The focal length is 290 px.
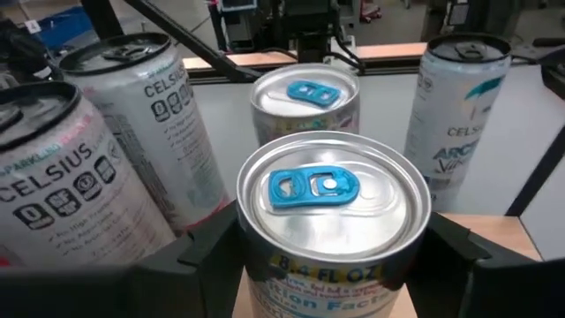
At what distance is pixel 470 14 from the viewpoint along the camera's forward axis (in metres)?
2.264

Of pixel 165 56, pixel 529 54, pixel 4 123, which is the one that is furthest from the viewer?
pixel 529 54

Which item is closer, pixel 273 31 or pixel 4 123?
pixel 4 123

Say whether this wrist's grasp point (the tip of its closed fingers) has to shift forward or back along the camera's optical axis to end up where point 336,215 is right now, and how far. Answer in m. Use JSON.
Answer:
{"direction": "back", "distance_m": 0.032}

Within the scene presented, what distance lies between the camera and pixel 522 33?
266.7 cm

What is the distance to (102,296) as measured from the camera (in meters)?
0.036

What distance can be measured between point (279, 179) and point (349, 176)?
0.021 m

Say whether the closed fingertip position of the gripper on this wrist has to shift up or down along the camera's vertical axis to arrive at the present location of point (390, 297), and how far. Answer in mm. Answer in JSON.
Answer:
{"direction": "down", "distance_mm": 20}

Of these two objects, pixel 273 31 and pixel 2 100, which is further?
pixel 273 31

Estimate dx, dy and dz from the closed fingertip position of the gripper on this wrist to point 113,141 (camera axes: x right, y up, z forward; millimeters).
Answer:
(-81, 26, 8)

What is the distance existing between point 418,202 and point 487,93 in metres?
0.171

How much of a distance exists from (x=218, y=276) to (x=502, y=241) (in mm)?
226

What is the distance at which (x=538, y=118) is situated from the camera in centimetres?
36.9

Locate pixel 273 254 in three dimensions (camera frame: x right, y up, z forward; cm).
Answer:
(-0.2, -2.4, 7.2)

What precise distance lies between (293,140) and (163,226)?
0.315 feet

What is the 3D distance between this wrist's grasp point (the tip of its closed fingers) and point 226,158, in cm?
27.4

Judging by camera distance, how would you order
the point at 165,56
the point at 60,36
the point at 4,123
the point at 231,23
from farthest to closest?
the point at 60,36, the point at 231,23, the point at 165,56, the point at 4,123

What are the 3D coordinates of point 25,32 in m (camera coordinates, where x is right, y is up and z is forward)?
(-0.523, 0.261, 0.573)

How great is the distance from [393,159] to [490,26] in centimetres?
303.5

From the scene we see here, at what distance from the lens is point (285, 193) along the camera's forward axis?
83 millimetres

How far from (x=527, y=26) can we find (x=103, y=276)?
3878 millimetres

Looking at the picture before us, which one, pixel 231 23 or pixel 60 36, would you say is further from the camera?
pixel 60 36

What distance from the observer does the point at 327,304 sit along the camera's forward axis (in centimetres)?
7.4

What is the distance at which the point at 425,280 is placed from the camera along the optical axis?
0.076 meters

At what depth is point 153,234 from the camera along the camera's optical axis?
0.459 ft

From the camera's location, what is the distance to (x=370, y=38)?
2995 mm

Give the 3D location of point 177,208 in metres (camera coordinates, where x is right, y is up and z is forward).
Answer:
(-0.066, -0.030, 0.179)
